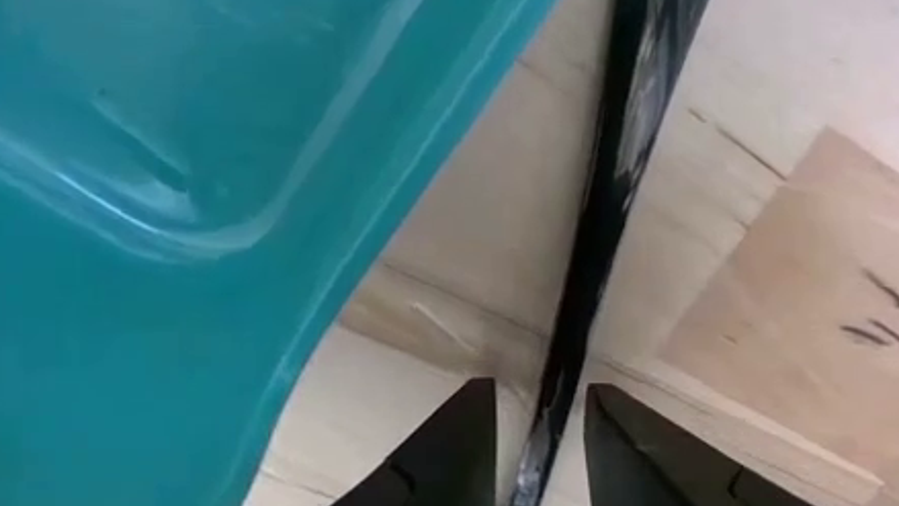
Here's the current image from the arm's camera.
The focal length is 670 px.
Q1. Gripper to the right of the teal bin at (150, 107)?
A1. yes

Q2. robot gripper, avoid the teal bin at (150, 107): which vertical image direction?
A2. down

